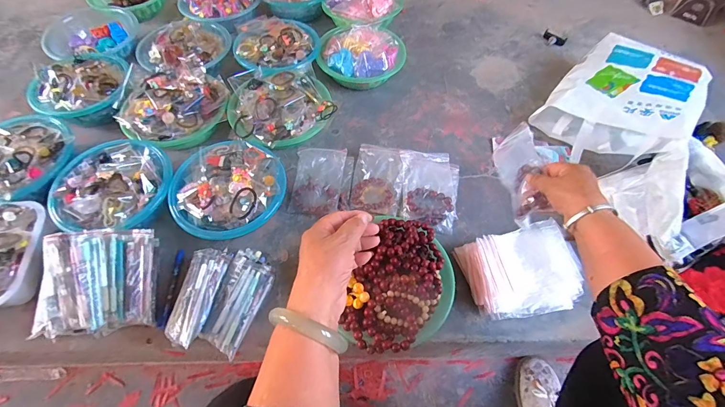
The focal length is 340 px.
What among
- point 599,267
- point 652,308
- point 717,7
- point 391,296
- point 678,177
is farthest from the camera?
point 717,7

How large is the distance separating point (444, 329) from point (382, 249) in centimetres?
20.3

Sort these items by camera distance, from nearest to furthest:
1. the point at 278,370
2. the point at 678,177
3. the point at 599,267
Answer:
the point at 278,370, the point at 599,267, the point at 678,177

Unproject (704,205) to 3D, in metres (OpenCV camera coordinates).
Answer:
(0.657, 0.003, 0.657)

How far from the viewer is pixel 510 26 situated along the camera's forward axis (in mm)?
1141

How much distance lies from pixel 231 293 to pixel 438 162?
50.6cm

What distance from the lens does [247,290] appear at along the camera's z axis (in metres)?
0.607

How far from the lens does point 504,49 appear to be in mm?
1067

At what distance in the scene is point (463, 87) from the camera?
96.9cm

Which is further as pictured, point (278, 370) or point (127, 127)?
point (127, 127)

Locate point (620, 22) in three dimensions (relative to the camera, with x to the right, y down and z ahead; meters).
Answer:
(0.938, -0.658, 1.243)

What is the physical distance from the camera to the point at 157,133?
29.50 inches

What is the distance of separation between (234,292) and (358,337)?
0.772 feet

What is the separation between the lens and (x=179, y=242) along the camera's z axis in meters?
0.713

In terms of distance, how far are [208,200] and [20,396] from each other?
0.599m

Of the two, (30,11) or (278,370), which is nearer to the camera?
(278,370)

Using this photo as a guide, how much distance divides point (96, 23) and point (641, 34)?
5.845 feet

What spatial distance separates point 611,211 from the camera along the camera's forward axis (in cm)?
39.5

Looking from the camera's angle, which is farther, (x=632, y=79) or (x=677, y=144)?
(x=632, y=79)

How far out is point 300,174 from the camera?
76.2cm

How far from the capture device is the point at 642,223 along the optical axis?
0.692 m

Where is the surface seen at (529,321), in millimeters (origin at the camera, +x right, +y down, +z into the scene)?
(311, 220, 637)

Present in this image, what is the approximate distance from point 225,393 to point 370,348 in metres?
0.232
